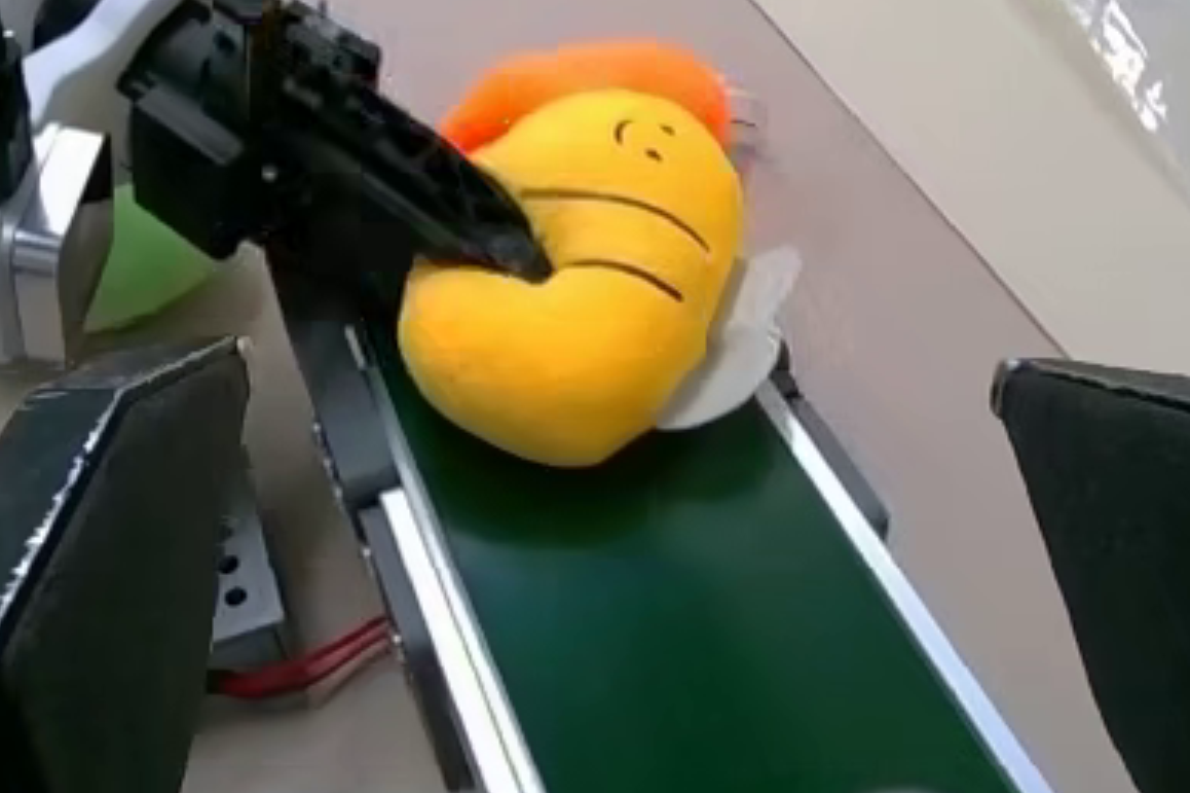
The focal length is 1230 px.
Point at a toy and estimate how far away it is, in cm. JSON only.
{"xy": [652, 334], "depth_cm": 25.9}
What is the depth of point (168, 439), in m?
0.08
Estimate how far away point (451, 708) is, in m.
0.24
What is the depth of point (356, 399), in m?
0.28
